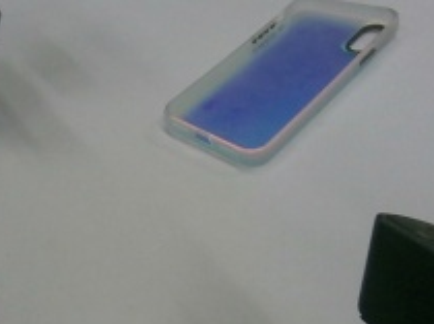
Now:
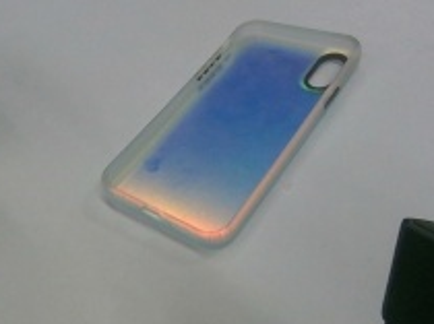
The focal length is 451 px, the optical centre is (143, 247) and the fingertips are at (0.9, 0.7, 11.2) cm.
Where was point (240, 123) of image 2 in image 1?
[285, 76]
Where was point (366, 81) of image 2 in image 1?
[401, 47]
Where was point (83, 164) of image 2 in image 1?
[150, 102]
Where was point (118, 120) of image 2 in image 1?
[182, 71]
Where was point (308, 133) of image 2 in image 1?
[343, 85]
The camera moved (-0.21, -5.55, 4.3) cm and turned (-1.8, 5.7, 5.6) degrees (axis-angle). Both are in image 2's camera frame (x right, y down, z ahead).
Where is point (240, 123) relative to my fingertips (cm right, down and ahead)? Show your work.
Match in image 1: (285, 76)
Lens distortion: small
Corrected for the turn = (285, 76) rotated by (1.8, -5.7, -5.6) degrees = (221, 53)
Disparity in y = 53 − 123 = -70 px
Pixels from centre = 53 − 247 = -194 px
Depth = (focal length × move down − pixels from centre × move ahead) ÷ disparity = (451 × (-5.55) − (-194) × 4.3) ÷ (-70) = (-2503.05 − (-834.2)) ÷ (-70) = -1668.85 ÷ (-70) = 23.8 cm
Right of the camera = (x − centre x) × depth ÷ focal length = (240 − 143) × 23.8 ÷ 451 = 5.1 cm
Down from the camera = (y − centre y) × depth ÷ focal length = (123 − 247) × 23.8 ÷ 451 = -6.5 cm
From the fingertips = (right, down, depth) − fingertips = (5.1, -6.5, 23.8) − (0.9, 0.7, 11.2) = (4.2, -7.2, 12.6) cm
Between the fingers? no
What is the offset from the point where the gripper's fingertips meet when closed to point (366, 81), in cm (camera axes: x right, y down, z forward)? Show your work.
Match in image 1: (401, 47)
Lens distortion: small
Corrected for the turn = (401, 47) rotated by (1.8, -5.7, -5.6) degrees = (328, 18)
Disparity in y = 18 − 81 = -63 px
Pixels from centre = 18 − 247 = -229 px
Depth = (focal length × move down − pixels from centre × move ahead) ÷ disparity = (451 × (-5.55) − (-229) × 4.3) ÷ (-63) = (-2503.05 − (-984.7)) ÷ (-63) = -1518.35 ÷ (-63) = 24.1 cm
Right of the camera ≈ 12.0 cm
Down from the camera ≈ -9.0 cm
From the fingertips = (right, down, depth) − fingertips = (12.0, -9.0, 24.1) − (0.9, 0.7, 11.2) = (11.1, -9.7, 12.9) cm
Between the fingers? no
